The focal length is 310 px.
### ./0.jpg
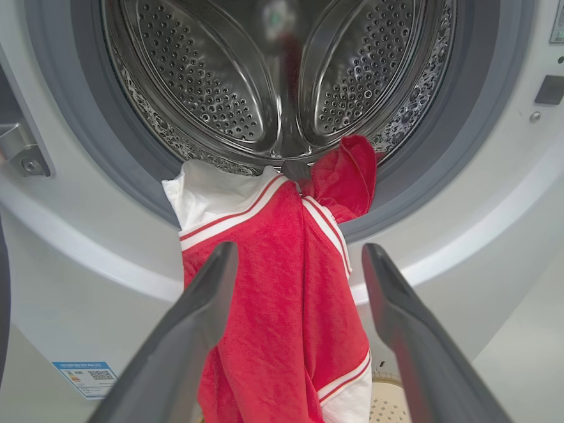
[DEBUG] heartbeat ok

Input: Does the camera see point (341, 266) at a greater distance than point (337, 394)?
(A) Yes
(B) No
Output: B
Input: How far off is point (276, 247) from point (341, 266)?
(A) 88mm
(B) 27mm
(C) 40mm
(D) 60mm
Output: D
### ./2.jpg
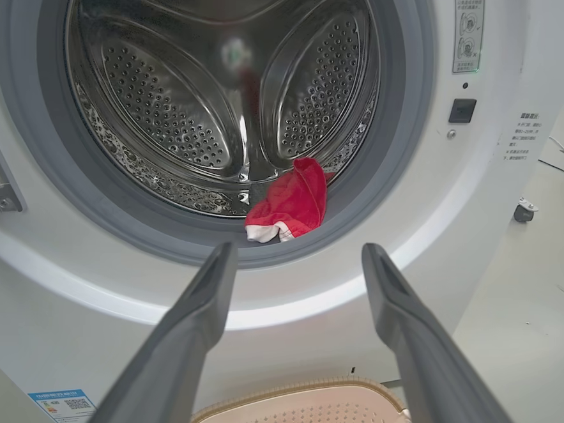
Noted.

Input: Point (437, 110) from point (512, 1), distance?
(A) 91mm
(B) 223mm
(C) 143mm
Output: A
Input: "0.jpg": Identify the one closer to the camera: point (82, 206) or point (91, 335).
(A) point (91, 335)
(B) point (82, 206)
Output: B
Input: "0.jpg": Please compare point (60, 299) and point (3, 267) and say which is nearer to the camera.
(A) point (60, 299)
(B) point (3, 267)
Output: B
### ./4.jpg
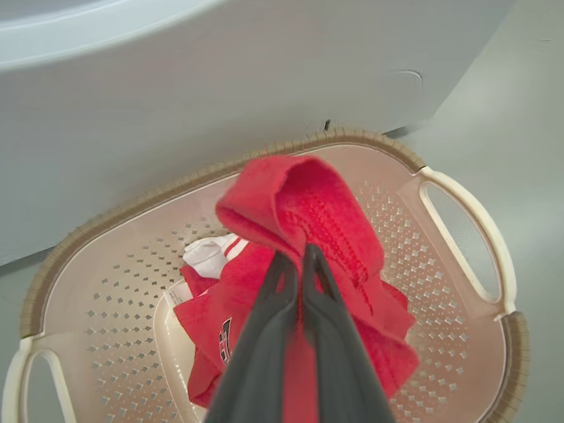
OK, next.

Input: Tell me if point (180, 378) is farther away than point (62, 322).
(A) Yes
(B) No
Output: A
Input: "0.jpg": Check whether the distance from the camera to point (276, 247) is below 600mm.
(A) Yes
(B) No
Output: A
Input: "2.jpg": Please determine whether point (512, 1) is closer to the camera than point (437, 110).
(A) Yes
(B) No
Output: A
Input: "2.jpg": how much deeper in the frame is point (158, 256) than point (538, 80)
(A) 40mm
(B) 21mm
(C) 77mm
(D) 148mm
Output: C
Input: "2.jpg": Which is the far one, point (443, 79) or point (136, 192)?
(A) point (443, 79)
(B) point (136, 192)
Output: B
